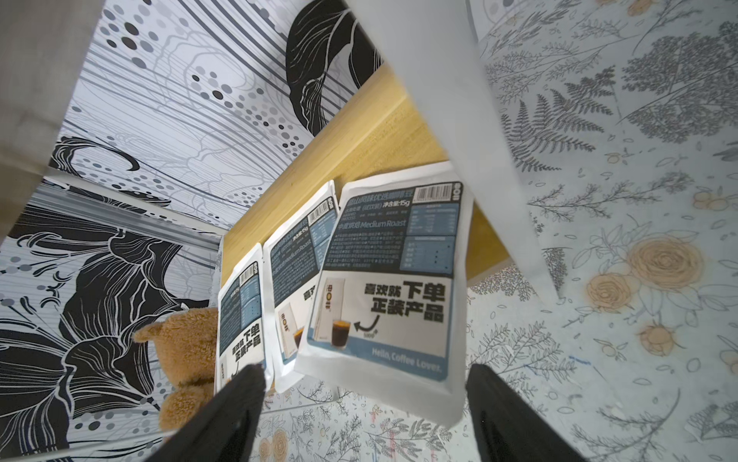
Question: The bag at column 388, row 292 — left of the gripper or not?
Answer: no

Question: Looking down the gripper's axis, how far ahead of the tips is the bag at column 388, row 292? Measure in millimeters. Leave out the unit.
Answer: 47

